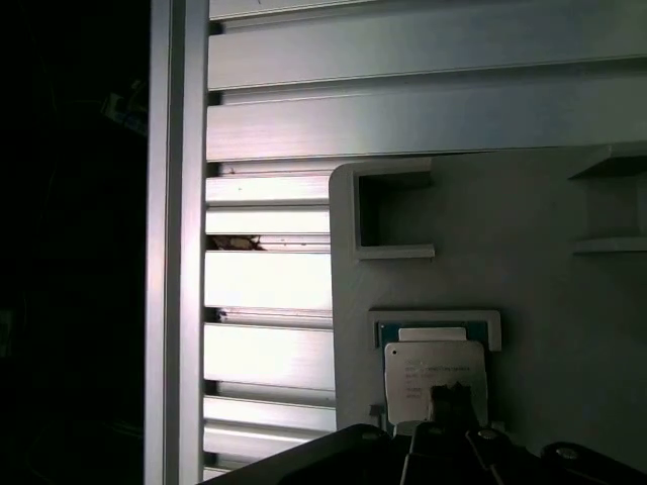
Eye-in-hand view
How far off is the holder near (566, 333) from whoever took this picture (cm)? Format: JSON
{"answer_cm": 16.1}
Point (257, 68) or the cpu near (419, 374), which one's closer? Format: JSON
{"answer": "cpu near (419, 374)"}
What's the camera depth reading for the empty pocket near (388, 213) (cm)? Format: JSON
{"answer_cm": 17.7}
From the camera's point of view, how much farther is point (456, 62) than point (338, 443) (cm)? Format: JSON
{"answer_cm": 7.7}
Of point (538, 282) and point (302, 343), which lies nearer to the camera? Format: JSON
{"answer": "point (538, 282)"}
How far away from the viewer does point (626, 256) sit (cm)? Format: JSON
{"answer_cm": 15.7}
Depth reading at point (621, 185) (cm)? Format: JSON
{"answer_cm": 15.9}
